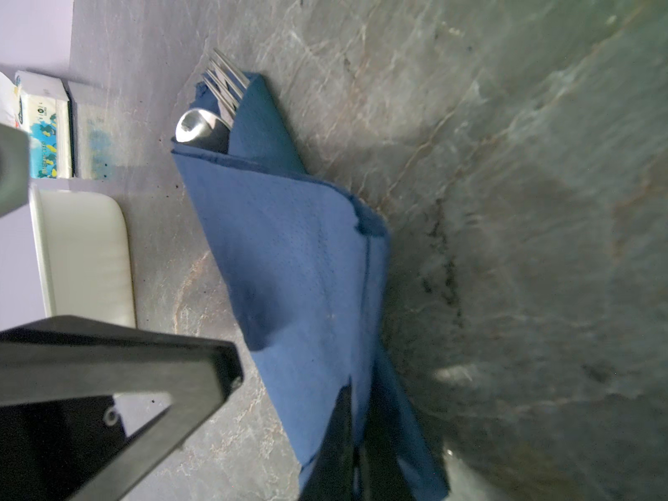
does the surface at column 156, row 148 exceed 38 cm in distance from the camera no
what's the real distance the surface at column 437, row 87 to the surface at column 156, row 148 approx. 24.1 cm
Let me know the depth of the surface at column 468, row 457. approx. 8.3 cm
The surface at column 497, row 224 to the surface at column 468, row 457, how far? approx. 6.6 cm
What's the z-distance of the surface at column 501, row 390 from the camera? approx. 7.4 cm
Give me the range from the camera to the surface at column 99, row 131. approx. 37.7 cm
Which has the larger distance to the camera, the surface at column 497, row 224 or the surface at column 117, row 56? the surface at column 117, row 56
